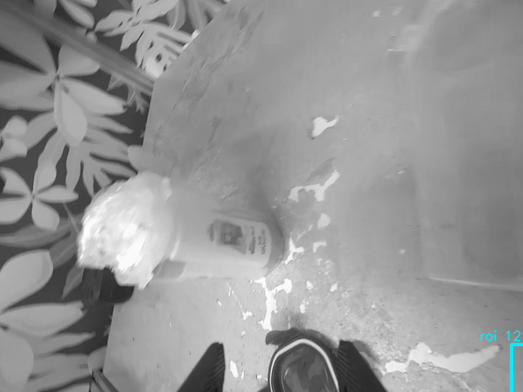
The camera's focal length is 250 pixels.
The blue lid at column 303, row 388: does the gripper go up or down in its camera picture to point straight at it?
Down
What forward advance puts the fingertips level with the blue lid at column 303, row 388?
0.072 metres
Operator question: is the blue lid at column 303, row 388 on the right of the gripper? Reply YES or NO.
YES
